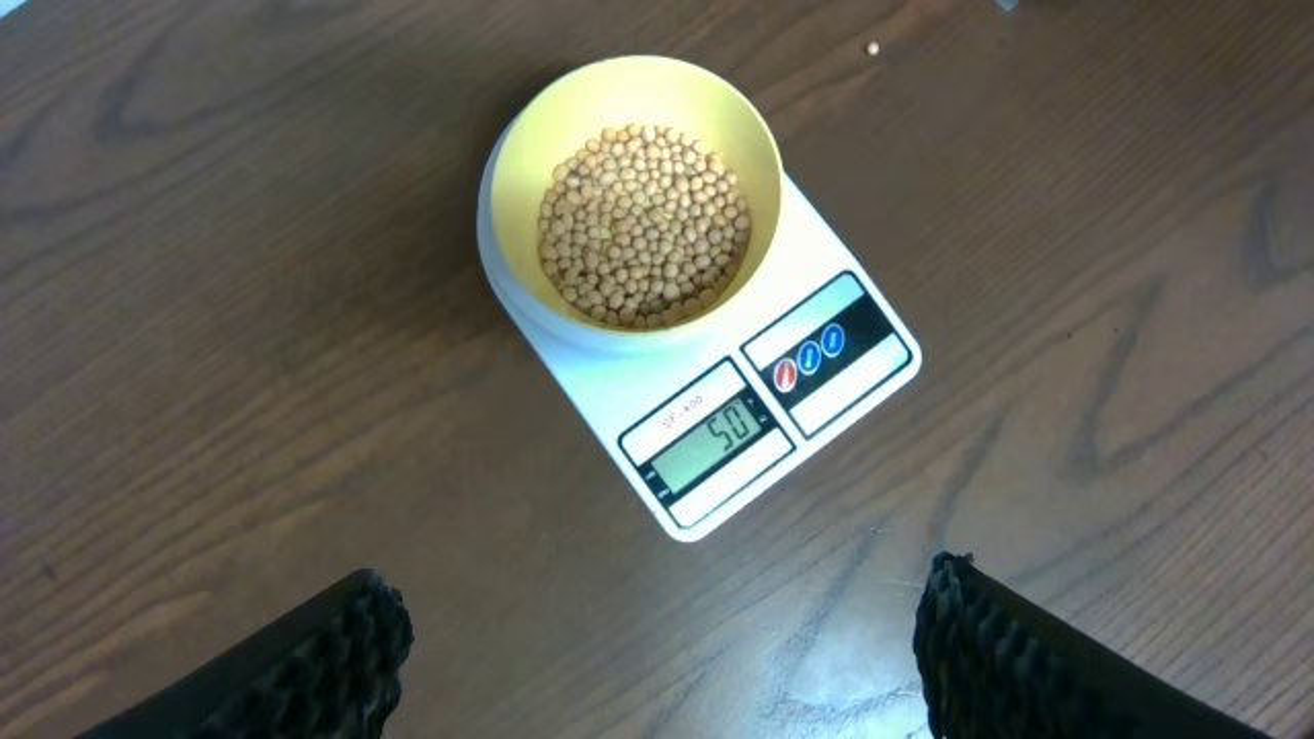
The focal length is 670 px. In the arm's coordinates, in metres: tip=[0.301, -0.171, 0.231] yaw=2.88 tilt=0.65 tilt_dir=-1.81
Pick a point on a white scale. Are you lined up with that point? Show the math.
White scale: at (709, 413)
Going straight down, the gripper lands at: (668, 535)
Gap right in the image ≈ 0.019 m
Gap up in the image ≈ 0.057 m
Image right, in the arm's axes = (cos(yaw), sin(yaw)) = (cos(2.88), sin(2.88)) = (-0.966, 0.259)
Image up, in the arm's axes = (-sin(yaw), cos(yaw)) = (-0.259, -0.966)
Move = gap right × image right + gap up × image up = 0.019 × (-0.966, 0.259) + 0.057 × (-0.259, -0.966) = (-0.033, -0.050) m
Goal = tip + move = (0.301, -0.171) + (-0.033, -0.050) = (0.268, -0.221) m
Length of the move = √((-0.033)² + (-0.050)²) = 0.060 m
Lined up (within 0.02 m)? 0.060 ≥ 0.02, so no
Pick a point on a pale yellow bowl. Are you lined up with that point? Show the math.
Pale yellow bowl: at (660, 91)
Going straight down, the gripper lands at: (668, 535)
Gap right in the image ≈ -0.004 m
Gap up in the image ≈ 0.193 m
Image right, in the arm's axes = (cos(yaw), sin(yaw)) = (cos(2.88), sin(2.88)) = (-0.966, 0.259)
Image up, in the arm's axes = (-sin(yaw), cos(yaw)) = (-0.259, -0.966)
Move = gap right × image right + gap up × image up = -0.004 × (-0.966, 0.259) + 0.193 × (-0.259, -0.966) = (-0.046, -0.187) m
Goal = tip + move = (0.301, -0.171) + (-0.046, -0.187) = (0.255, -0.358) m
Length of the move = √((-0.046)² + (-0.187)²) = 0.193 m
Lined up (within 0.02 m)? 0.193 ≥ 0.02, so no
